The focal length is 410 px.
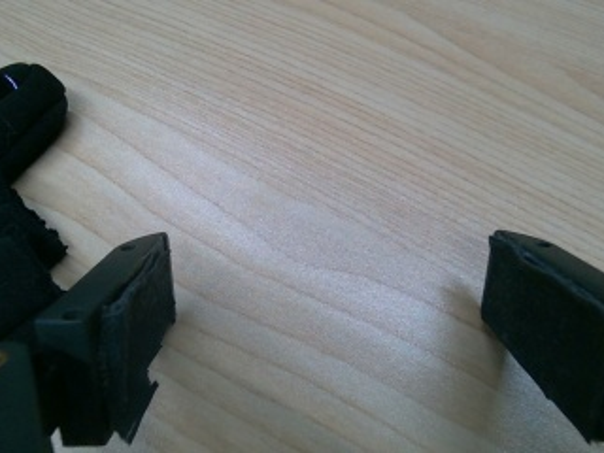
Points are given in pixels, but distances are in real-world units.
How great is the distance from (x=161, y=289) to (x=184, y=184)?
4.8cm

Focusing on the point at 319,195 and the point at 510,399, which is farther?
the point at 319,195

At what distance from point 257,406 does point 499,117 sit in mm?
118

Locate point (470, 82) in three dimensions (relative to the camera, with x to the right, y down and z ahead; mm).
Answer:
(60, -52, 147)

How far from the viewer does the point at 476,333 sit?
10.3cm

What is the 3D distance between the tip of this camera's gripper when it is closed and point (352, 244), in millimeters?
8

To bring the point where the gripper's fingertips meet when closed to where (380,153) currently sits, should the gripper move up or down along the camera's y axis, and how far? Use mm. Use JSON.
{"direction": "up", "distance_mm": 29}

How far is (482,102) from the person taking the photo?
5.61 inches

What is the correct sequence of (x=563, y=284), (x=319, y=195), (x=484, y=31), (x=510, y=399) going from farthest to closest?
(x=484, y=31) → (x=319, y=195) → (x=510, y=399) → (x=563, y=284)

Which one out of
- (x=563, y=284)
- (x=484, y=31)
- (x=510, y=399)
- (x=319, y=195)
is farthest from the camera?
(x=484, y=31)

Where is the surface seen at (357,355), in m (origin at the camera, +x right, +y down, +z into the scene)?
(0.013, 0.031, 0.100)

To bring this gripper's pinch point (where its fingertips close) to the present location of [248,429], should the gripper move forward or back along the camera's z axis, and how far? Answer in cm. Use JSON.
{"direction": "back", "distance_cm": 2.2}

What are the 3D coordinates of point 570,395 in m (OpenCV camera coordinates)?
(0.043, 0.027, 0.067)

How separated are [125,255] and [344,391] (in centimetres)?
5.7

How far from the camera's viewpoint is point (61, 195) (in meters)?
0.12

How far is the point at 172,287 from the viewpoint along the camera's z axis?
0.334ft

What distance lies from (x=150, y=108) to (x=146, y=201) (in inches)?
1.48

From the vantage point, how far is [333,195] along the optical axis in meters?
0.12

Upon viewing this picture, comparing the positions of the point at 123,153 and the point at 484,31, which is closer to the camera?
the point at 123,153

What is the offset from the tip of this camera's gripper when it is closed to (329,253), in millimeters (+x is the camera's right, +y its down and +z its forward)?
(1, 1, 0)

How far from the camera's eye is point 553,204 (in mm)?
123

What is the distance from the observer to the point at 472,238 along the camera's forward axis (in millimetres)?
116

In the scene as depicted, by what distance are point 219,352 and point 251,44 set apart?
4.48 inches

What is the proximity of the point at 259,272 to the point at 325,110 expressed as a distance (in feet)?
0.20

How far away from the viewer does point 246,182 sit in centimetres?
12.4

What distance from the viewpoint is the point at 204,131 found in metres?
0.13

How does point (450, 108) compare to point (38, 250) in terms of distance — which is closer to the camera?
point (38, 250)
